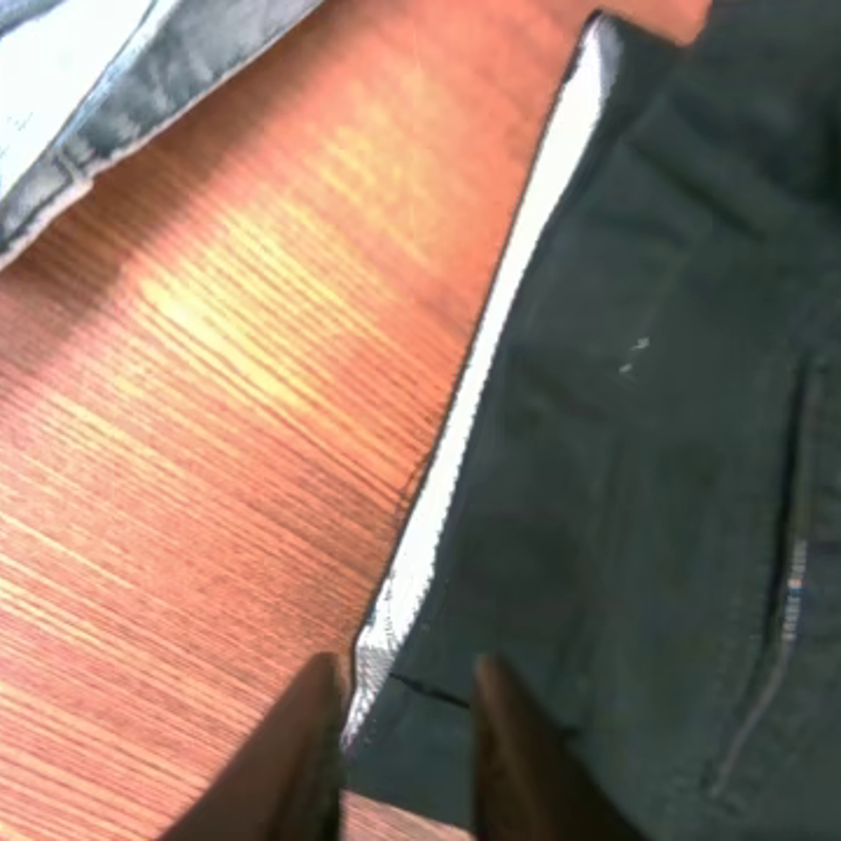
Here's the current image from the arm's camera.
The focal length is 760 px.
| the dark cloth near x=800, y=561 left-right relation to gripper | Right |
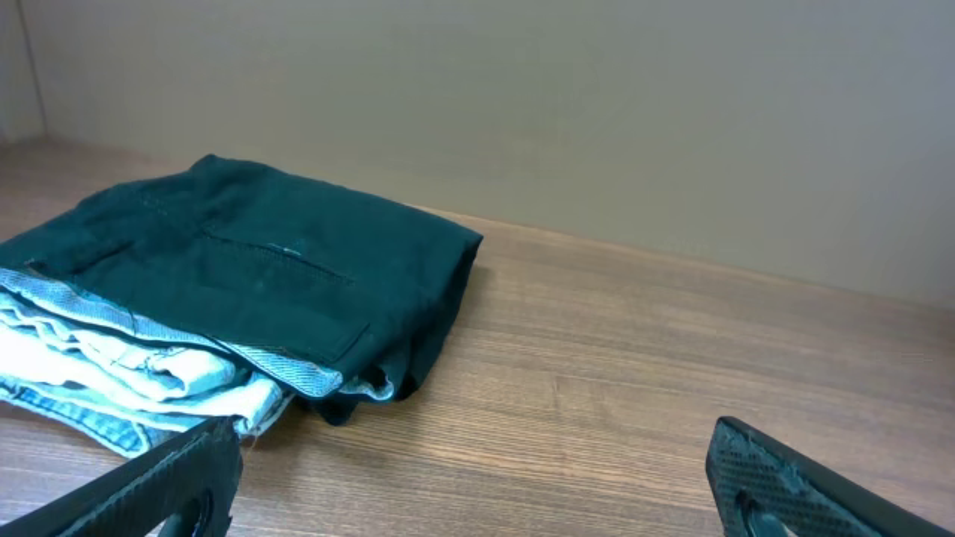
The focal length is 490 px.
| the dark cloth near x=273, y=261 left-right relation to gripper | Left |
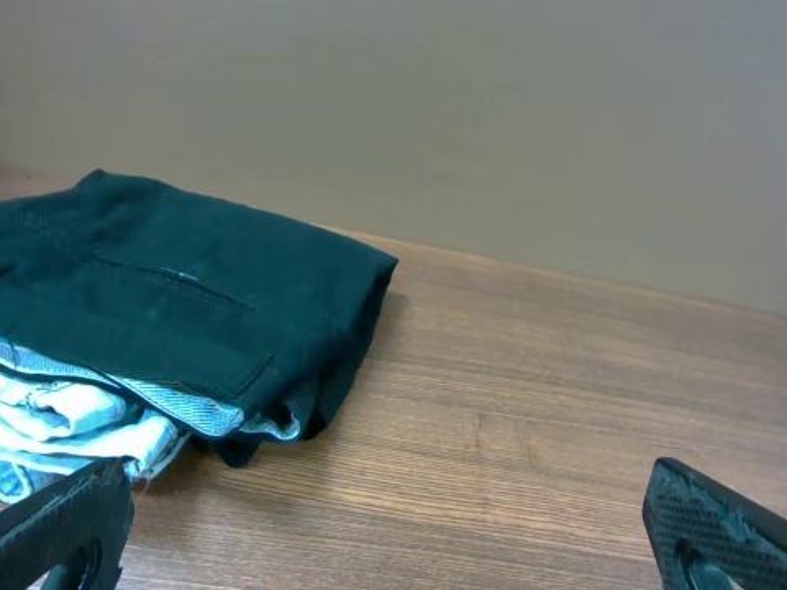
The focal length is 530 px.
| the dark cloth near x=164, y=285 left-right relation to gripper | Left |
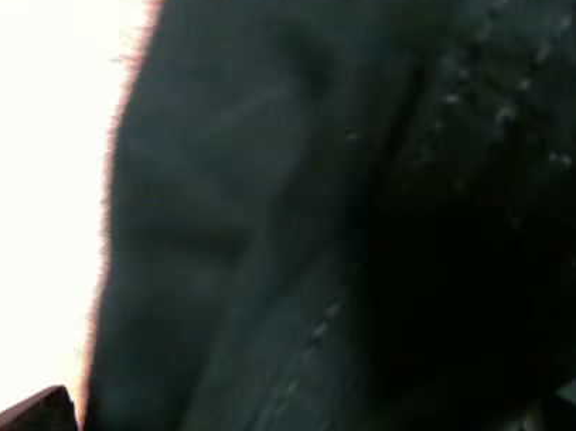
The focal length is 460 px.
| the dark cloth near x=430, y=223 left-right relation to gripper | Right |
